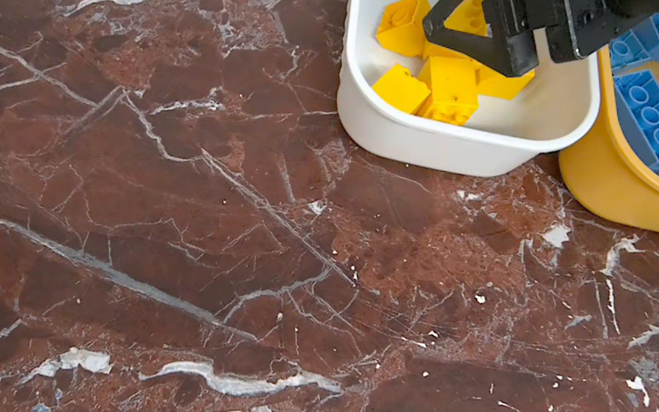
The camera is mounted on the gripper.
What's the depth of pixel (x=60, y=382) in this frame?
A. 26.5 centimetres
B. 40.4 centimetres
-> A.
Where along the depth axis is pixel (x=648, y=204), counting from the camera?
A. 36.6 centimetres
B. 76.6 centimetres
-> A.
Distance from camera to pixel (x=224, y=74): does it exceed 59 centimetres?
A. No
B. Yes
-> A.
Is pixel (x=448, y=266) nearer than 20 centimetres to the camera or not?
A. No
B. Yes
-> A.
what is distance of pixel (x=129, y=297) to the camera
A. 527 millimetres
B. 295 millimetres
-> B.
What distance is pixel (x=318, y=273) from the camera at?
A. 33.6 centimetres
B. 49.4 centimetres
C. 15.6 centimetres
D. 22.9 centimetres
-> A.
